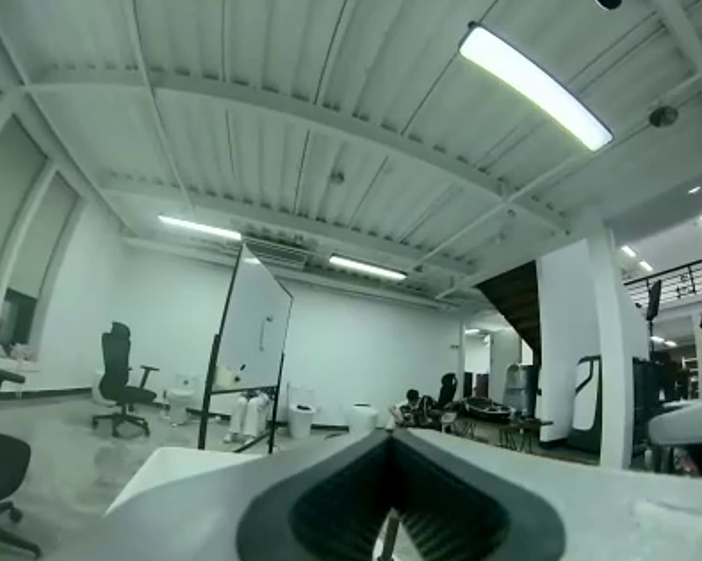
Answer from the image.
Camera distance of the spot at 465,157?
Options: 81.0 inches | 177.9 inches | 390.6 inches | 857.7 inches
81.0 inches
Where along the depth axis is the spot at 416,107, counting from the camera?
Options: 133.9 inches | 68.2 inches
68.2 inches
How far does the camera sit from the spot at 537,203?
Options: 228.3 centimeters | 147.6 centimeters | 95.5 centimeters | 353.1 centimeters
228.3 centimeters
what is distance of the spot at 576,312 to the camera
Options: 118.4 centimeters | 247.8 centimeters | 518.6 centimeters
247.8 centimeters
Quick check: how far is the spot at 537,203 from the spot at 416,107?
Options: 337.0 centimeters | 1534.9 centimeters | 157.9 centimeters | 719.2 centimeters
157.9 centimeters
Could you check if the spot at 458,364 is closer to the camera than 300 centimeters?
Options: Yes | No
No
